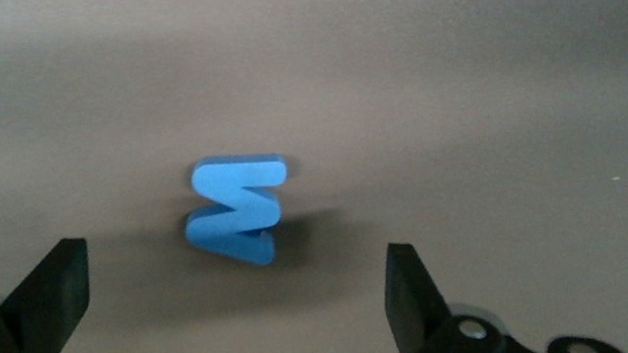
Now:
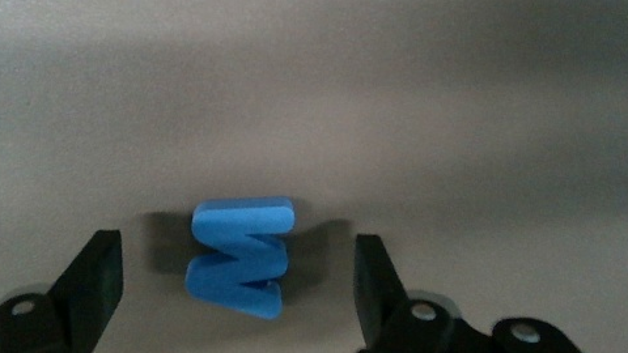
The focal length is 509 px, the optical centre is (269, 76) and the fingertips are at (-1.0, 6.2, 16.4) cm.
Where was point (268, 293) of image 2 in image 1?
[262, 241]
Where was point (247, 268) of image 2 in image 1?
[242, 219]
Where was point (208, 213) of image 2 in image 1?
[205, 168]
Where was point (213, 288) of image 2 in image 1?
[209, 236]
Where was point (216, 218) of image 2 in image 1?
[213, 173]
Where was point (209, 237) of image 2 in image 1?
[207, 189]
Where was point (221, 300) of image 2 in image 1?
[217, 247]
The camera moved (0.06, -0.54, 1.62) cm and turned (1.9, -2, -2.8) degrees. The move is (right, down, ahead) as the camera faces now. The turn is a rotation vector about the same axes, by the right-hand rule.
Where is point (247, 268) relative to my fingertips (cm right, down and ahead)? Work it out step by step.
Match in image 1: (242, 219)
Lens distortion: small
Corrected for the turn = (242, 219) rotated by (-1.9, 2, 2.8) degrees = (252, 236)
Shift in y = 236 − 268 = -32 px
Pixels from centre = 236 − 76 = 160 px
Depth = (focal length × move down − pixels from centre × move ahead) / shift = (509 × (-0.54) − 160 × 1.62) / (-32) = (-274.86 − 259.2) / (-32) = -534.06 / (-32) = 16.7 cm
Right of the camera = (x − centre x) × depth / focal length = (247 − 269) × 16.7 / 509 = -0.7 cm
Down from the camera = (y − centre y) × depth / focal length = (268 − 76) × 16.7 / 509 = 6.3 cm
From the fingertips = (right, down, depth) − fingertips = (-0.7, 6.3, 16.7) − (-1.0, 6.2, 16.4) = (0.3, 0.1, 0.3) cm
Between the fingers? yes
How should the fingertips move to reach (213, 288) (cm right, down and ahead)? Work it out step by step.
Match in image 1: (209, 236)
Lens distortion: small
Corrected for the turn = (209, 236) rotated by (-1.9, 2, 2.8) degrees = (218, 251)
Shift in y = 251 − 288 = -37 px
Pixels from centre = 251 − 76 = 175 px
Depth = (focal length × move down − pixels from centre × move ahead) / shift = (509 × (-0.54) − 175 × 1.62) / (-37) = (-274.86 − 283.5) / (-37) = -558.36 / (-37) = 15.1 cm
Right of the camera = (x − centre x) × depth / focal length = (213 − 269) × 15.1 / 509 = -1.7 cm
Down from the camera = (y − centre y) × depth / focal length = (288 − 76) × 15.1 / 509 = 6.3 cm
From the fingertips = (right, down, depth) − fingertips = (-1.7, 6.3, 15.1) − (-1.0, 6.2, 16.4) = (-0.7, 0.1, -1.3) cm
Between the fingers? yes
